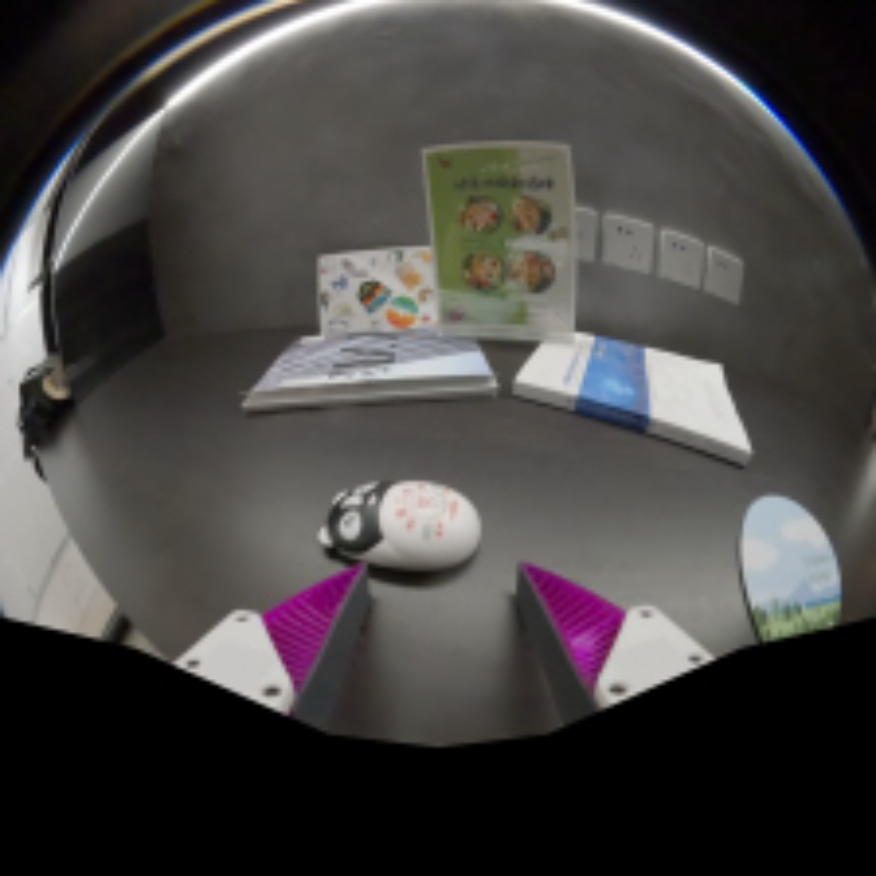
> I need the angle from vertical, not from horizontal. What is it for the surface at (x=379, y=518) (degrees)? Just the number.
67
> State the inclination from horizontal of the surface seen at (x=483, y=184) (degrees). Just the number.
90
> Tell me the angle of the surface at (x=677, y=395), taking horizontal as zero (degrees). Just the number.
2
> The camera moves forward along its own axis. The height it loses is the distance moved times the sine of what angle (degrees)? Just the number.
35
